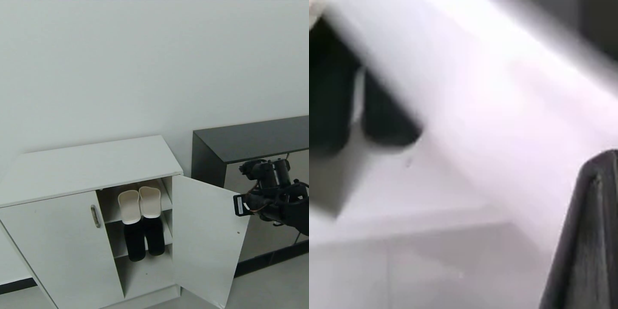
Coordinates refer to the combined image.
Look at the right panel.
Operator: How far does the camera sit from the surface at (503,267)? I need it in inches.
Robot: 39.1in
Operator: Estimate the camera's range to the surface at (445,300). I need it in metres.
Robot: 1.006m
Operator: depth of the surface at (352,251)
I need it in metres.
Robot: 1.072m
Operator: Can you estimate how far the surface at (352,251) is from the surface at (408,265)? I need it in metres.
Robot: 0.115m
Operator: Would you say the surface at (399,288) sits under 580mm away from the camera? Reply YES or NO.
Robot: NO
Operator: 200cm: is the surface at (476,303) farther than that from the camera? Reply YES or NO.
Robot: NO
